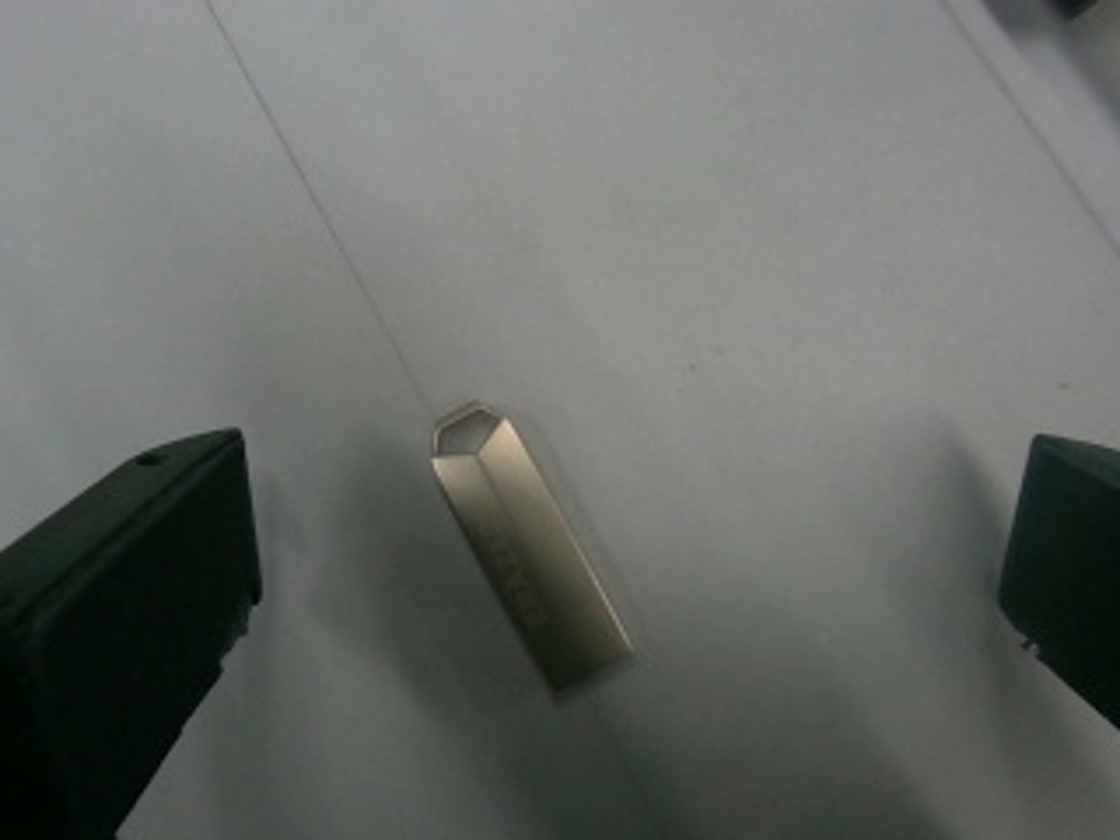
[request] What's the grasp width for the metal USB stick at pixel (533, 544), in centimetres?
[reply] 1.3cm
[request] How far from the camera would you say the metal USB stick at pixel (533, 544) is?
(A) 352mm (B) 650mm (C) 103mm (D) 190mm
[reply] C
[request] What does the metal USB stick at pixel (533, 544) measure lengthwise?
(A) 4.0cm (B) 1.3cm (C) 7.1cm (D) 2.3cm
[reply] A
